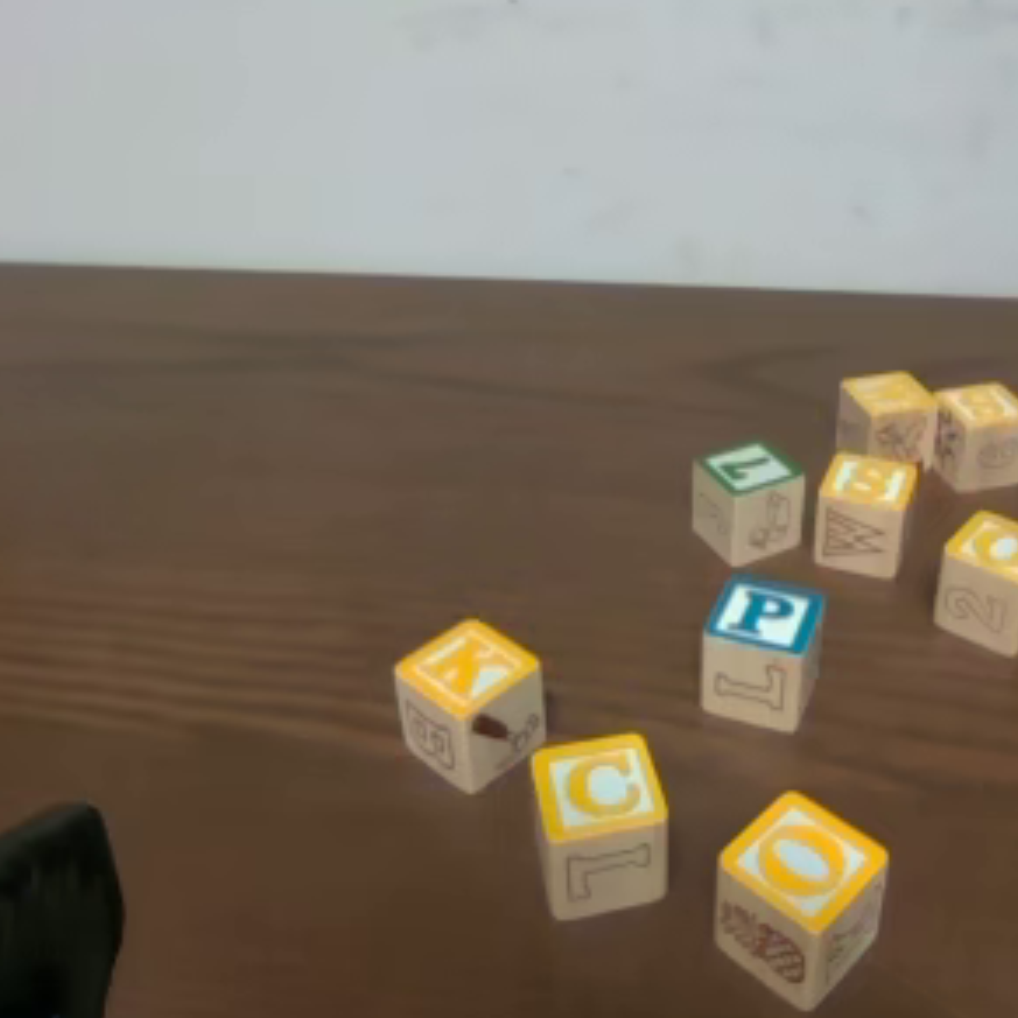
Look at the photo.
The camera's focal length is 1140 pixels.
1. I need the width of the cube seen at (x=799, y=865).
1) 0.063 m
2) 0.040 m
2
2. Give me the range from the camera to the cube seen at (x=799, y=865).
1) 0.259 m
2) 0.090 m
3) 0.439 m
4) 0.153 m
1
